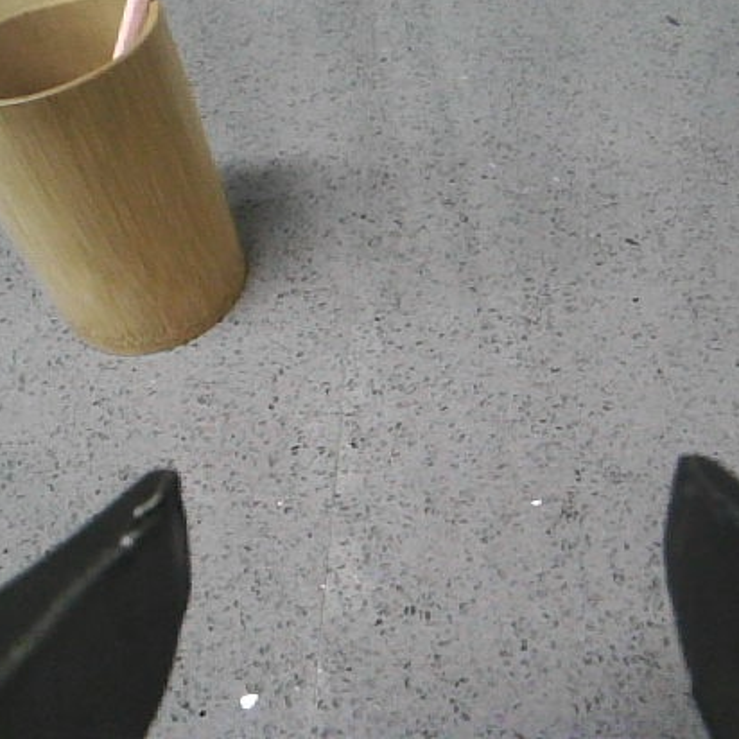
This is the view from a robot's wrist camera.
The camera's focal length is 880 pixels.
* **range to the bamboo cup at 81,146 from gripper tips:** 0.212 m
